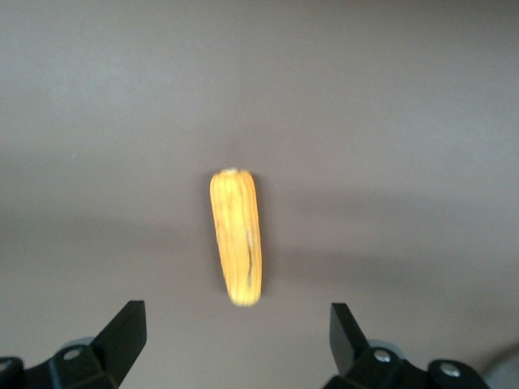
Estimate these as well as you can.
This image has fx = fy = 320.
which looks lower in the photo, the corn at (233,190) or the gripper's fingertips the gripper's fingertips
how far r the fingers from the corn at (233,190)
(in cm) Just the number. 17.3
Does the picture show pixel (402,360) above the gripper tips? no
